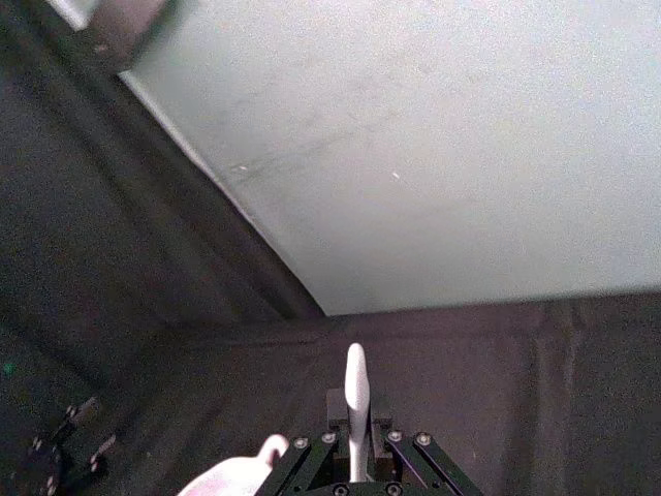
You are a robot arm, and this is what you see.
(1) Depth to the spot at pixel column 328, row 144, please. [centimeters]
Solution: 73.6 centimeters
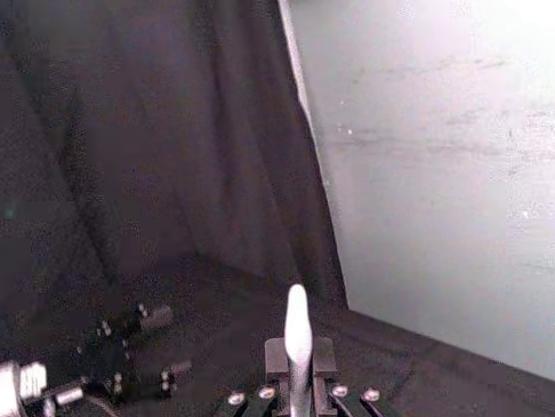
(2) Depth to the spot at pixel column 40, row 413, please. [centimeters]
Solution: 41.8 centimeters
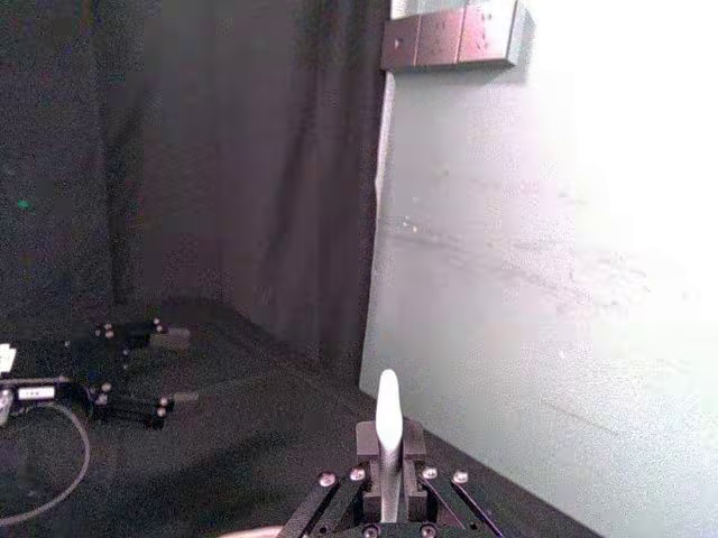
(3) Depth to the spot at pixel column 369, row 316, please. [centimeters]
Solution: 96.8 centimeters
